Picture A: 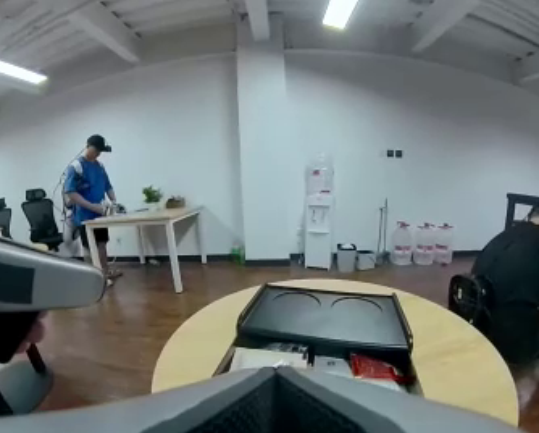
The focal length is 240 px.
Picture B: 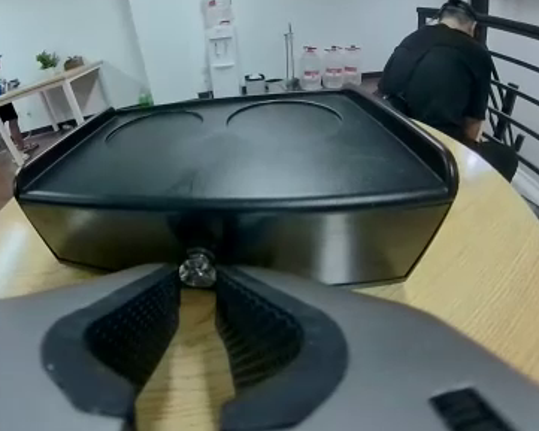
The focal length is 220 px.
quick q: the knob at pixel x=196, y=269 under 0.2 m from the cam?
yes
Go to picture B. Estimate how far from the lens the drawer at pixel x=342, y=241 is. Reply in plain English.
The distance between the camera and the drawer at pixel x=342, y=241 comes out to 0.12 m.
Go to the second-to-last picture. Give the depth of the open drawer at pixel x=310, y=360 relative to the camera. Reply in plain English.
From the look of it, the open drawer at pixel x=310, y=360 is 0.29 m from the camera.
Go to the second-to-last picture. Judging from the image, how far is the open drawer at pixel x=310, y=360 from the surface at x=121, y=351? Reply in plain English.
In the real scene, the open drawer at pixel x=310, y=360 and the surface at x=121, y=351 are separated by 1.57 m, point to point.
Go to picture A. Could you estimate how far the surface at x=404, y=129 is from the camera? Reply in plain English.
The depth of the surface at x=404, y=129 is 2.75 m.
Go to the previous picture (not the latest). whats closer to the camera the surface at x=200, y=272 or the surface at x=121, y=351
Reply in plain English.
Of the surface at x=200, y=272 and the surface at x=121, y=351, the one in front from the camera's view is the surface at x=121, y=351.
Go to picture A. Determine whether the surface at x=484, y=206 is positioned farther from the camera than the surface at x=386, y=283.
yes
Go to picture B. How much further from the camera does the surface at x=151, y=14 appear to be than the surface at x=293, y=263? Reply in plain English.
The front-to-back separation from the surface at x=293, y=263 back to the surface at x=151, y=14 is 1.30 m.
